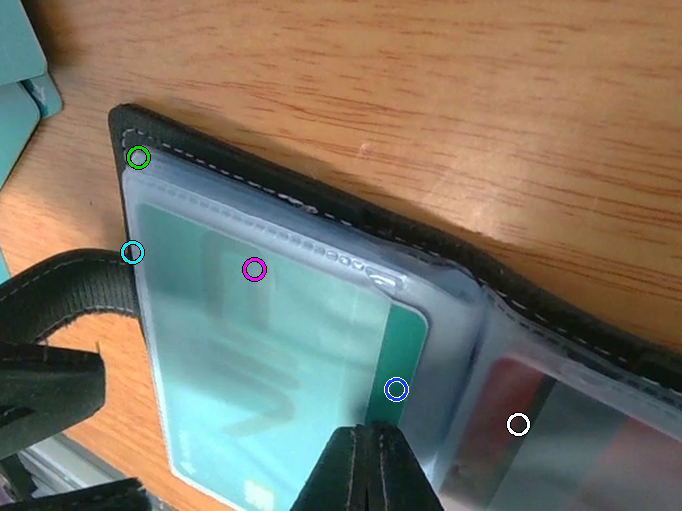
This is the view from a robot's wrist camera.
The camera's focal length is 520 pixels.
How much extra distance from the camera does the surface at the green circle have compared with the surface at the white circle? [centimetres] 2.1 cm.
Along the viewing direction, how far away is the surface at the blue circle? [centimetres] 8.3 cm.
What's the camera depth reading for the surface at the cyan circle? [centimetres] 10.2 cm.
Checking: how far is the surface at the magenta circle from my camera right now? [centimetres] 8.5 cm.
